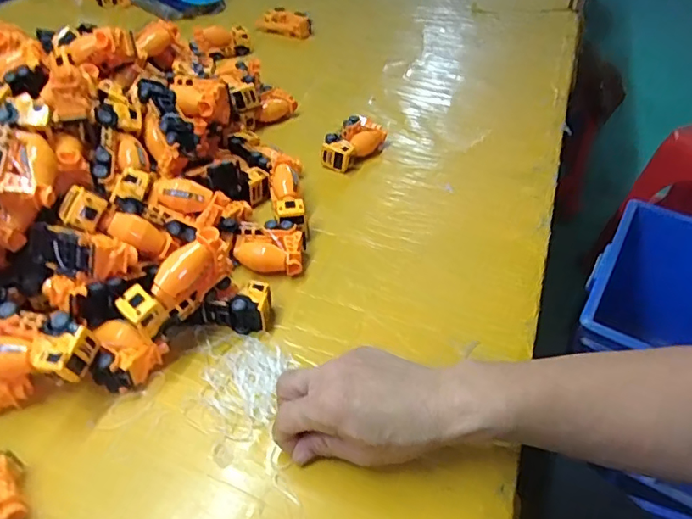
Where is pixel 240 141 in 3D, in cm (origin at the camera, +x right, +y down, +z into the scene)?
(-14.2, -15.9, 69.1)

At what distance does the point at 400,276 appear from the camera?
555 mm

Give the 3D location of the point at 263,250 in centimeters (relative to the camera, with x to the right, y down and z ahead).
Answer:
(-8.8, -0.9, 54.5)

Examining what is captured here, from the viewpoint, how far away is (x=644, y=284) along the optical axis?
89.2 centimetres

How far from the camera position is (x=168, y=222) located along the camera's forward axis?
51.5cm

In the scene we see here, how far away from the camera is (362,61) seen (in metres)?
0.99

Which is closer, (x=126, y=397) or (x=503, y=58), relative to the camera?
(x=126, y=397)

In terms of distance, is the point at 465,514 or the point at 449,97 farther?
the point at 449,97

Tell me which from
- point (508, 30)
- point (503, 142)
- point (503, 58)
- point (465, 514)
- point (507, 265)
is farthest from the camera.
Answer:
point (508, 30)

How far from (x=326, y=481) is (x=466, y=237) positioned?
33.3cm

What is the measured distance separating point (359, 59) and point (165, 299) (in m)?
0.72

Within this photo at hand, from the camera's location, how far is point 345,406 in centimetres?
35.9

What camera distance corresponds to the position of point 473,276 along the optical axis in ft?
1.85

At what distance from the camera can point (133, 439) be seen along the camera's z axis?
0.42 m

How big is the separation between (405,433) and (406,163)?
1.494 feet

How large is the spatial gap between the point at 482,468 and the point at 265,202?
39.6 centimetres

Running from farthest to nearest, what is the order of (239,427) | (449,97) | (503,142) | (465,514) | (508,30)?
(508,30) > (449,97) > (503,142) > (239,427) > (465,514)

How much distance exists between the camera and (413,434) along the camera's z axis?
1.148 ft

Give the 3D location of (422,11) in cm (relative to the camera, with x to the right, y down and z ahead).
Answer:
(18.1, -58.4, 120.8)

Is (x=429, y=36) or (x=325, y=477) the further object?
(x=429, y=36)

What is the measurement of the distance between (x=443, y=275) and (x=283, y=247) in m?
0.18

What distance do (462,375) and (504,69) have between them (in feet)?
2.56

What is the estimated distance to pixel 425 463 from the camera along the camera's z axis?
396 mm
